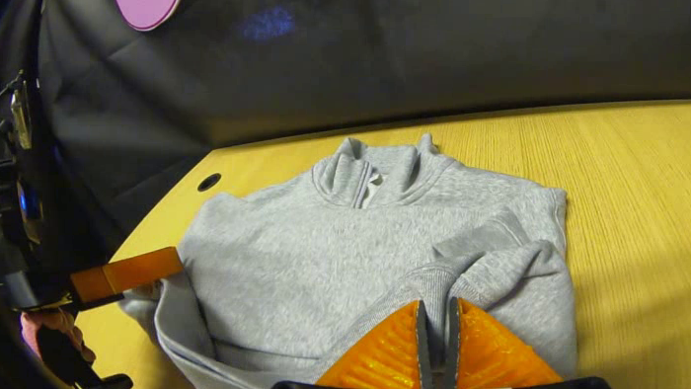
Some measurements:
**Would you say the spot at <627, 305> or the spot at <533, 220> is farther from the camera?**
The spot at <533, 220>

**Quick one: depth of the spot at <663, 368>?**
~3.5 in

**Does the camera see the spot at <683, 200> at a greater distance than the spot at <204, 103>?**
No

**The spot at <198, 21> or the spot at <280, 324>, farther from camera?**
The spot at <198, 21>

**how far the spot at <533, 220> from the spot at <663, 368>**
~6.9 in

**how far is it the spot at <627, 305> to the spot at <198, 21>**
~27.7 in

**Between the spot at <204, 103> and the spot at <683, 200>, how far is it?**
~30.0 in

